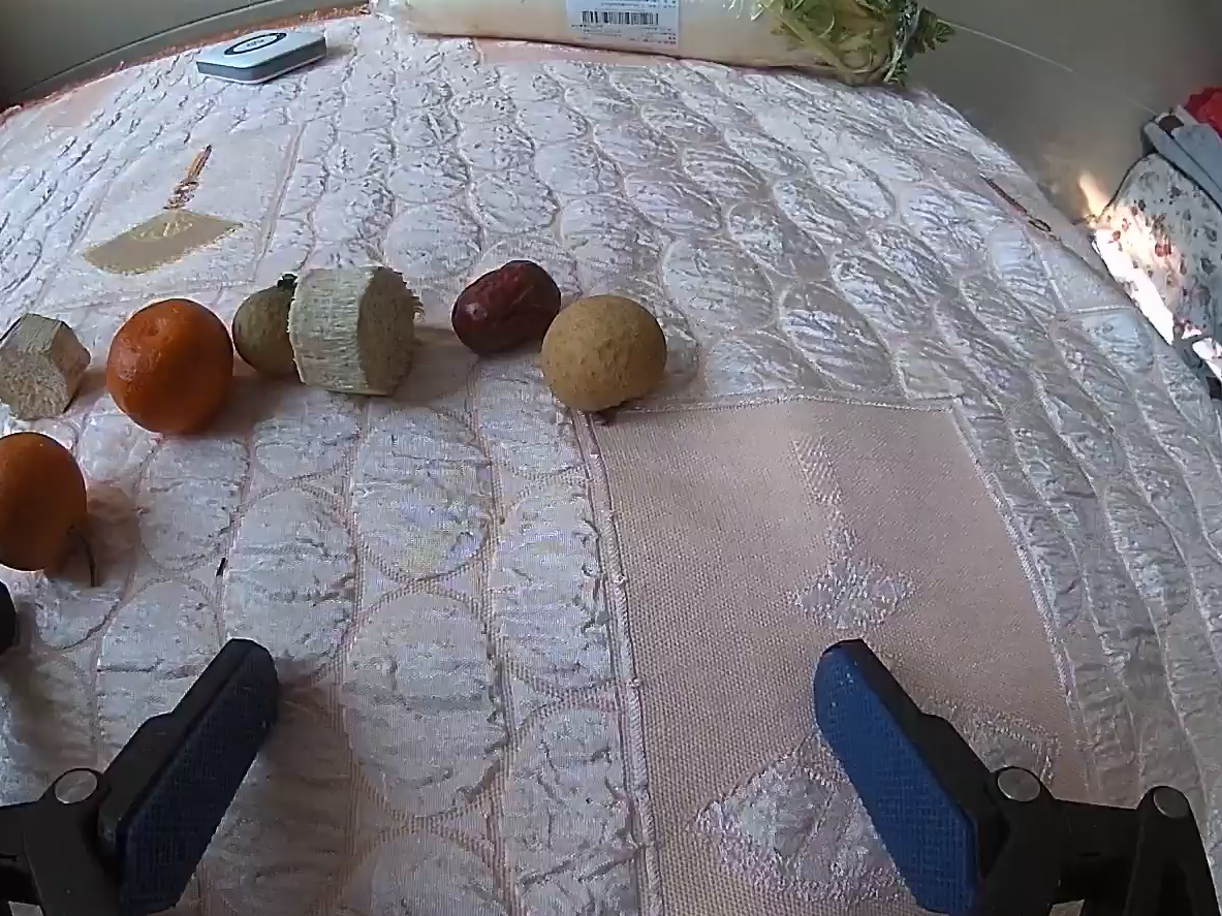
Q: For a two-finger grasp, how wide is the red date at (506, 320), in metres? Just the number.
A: 0.028
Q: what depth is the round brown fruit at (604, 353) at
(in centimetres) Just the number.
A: 13.3
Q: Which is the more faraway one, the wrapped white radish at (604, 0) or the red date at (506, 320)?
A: wrapped white radish
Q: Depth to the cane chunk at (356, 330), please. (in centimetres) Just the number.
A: 13.3
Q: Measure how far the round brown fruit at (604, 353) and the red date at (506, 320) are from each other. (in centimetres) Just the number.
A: 3.1
